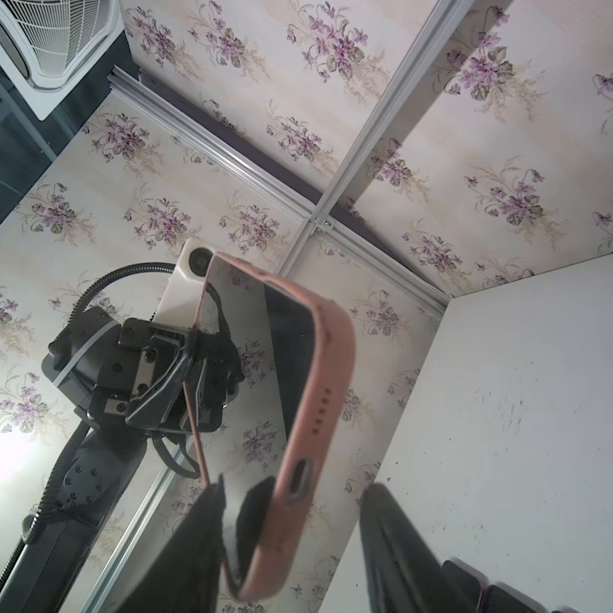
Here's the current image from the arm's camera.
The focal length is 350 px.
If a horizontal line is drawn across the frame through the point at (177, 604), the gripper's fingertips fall above it.
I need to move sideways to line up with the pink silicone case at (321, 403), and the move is 0.3 in to the right.
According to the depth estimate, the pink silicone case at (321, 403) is 3.1 in from the camera.
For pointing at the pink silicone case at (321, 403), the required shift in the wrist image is up.
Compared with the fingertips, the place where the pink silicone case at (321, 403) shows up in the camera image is higher.
